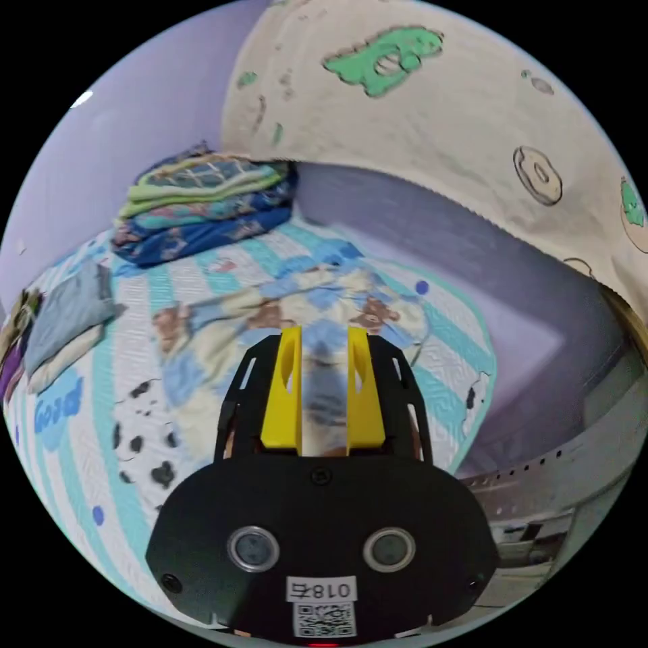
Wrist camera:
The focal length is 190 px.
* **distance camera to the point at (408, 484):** 4.1 cm
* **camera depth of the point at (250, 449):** 5.5 cm
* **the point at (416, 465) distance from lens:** 4.5 cm
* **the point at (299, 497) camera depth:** 3.9 cm
